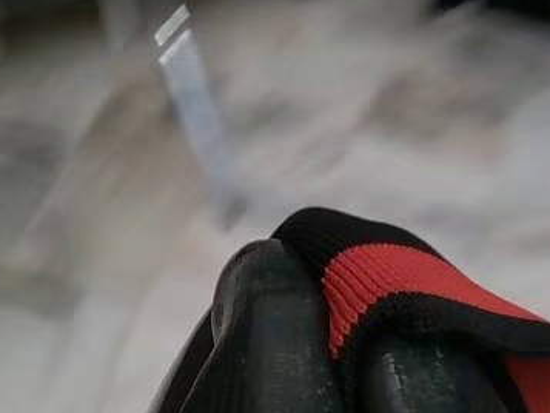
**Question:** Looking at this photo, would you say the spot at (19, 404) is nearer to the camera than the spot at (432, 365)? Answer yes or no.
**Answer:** No

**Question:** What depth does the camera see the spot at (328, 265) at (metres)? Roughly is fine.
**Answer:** Approx. 0.08 m

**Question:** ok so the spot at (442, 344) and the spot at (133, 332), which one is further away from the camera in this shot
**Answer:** The spot at (133, 332)

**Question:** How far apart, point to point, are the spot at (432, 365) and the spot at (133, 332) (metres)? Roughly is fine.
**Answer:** Approx. 0.99 m

